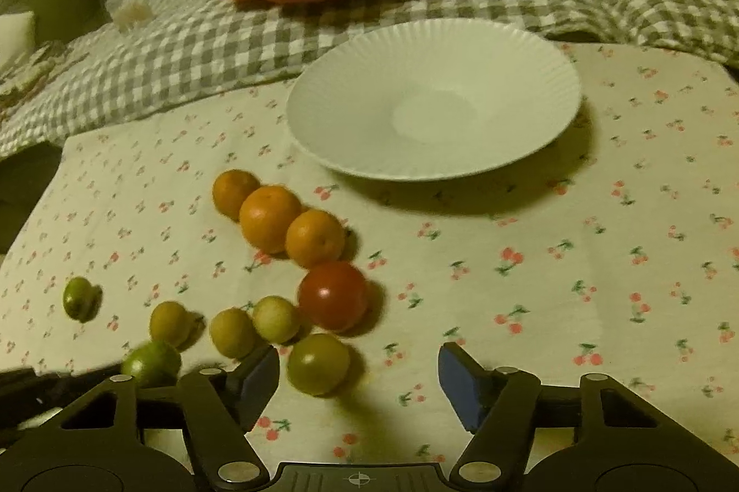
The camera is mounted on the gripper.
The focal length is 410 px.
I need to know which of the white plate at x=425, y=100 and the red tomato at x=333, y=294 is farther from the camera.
The white plate.
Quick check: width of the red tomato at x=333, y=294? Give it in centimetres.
3.5 cm.
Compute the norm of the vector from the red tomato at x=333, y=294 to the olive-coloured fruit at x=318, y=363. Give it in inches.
1.4 in.
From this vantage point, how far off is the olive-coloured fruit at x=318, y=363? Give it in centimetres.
18.7 cm.
